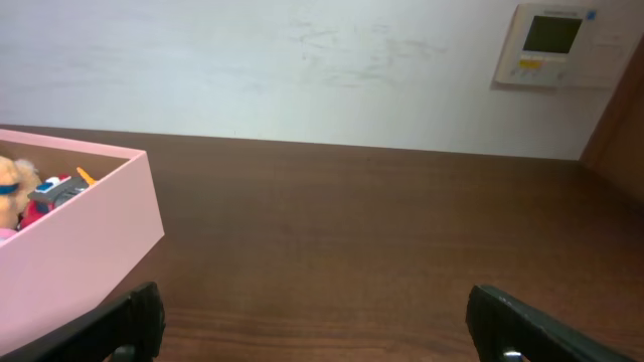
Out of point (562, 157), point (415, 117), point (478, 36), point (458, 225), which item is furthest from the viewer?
point (562, 157)

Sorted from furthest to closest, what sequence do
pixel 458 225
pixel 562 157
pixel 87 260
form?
1. pixel 562 157
2. pixel 458 225
3. pixel 87 260

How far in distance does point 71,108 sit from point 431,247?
649 mm

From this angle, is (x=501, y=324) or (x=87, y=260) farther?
(x=87, y=260)

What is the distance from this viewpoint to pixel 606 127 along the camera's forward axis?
0.592m

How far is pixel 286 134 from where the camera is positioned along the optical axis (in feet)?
2.032

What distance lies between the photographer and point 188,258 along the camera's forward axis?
1.115 feet

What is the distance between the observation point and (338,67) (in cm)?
55.7

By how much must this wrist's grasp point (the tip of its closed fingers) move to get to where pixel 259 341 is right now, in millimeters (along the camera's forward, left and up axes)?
(171, 49, -97)

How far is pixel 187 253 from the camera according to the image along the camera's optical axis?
0.347m

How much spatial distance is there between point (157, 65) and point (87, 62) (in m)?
0.118

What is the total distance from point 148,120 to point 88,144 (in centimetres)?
28.9

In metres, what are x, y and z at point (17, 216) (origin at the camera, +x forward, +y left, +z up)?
(0.327, 0.305, -0.037)

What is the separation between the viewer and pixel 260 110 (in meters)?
0.594

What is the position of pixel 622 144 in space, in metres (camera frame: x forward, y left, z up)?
(0.567, -0.532, 0.062)

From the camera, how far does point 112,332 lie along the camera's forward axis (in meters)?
0.071

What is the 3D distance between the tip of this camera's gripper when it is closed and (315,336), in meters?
0.204

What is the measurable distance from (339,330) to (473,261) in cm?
18.5

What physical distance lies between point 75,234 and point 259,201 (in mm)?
224

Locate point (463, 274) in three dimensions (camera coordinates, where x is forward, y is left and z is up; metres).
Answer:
(0.351, -0.156, -0.102)

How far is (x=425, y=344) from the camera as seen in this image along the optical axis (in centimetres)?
27.5

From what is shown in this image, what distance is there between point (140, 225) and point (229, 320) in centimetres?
13.5

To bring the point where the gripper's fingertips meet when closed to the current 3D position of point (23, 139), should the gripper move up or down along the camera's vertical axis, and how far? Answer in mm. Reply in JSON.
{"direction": "up", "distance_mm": 78}

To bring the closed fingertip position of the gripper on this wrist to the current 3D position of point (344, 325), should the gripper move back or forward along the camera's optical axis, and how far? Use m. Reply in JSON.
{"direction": "forward", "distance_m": 0.190}

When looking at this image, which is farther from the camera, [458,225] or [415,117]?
[415,117]

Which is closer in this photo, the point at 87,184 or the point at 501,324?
the point at 501,324

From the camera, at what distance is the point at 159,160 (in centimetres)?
52.5
